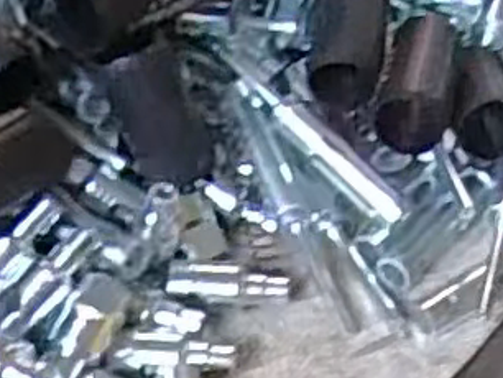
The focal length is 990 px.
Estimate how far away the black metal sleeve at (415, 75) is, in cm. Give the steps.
Edges: (431, 12), (405, 154)
Real span ~ 6.6 cm
Span in the image = sqrt((431 - 405)**2 + (154 - 12)**2) = 144 px
Distance from the camera = focal length * real span / span in the image = 990 * 6.6 / 144 = 45.4 cm
